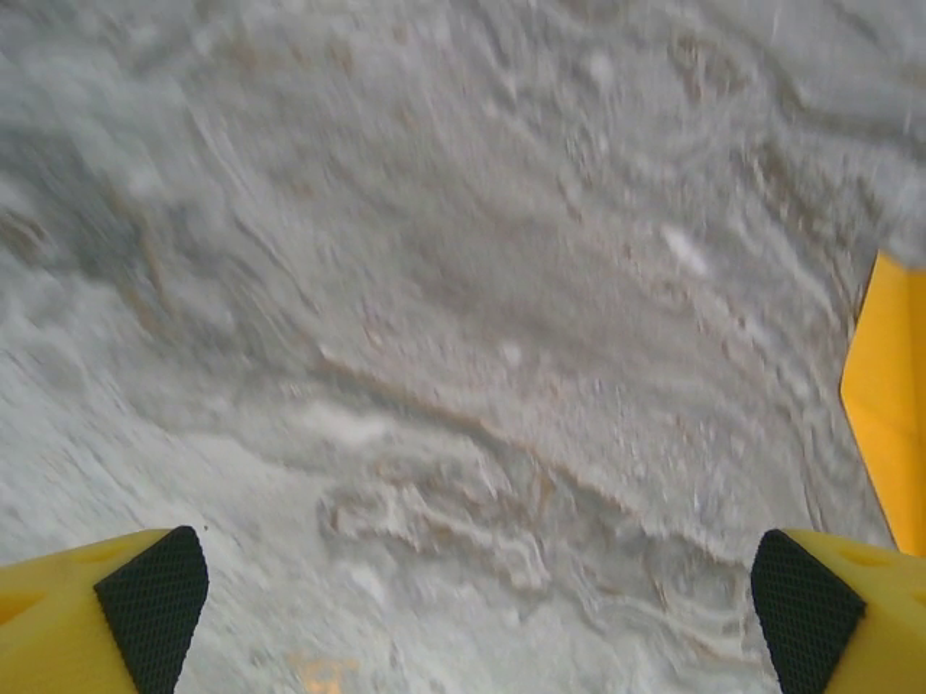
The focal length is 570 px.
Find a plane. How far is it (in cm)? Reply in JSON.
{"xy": [890, 405], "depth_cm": 31.0}
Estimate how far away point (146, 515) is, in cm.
21.7
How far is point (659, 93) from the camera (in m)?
0.317
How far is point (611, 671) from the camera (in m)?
0.246
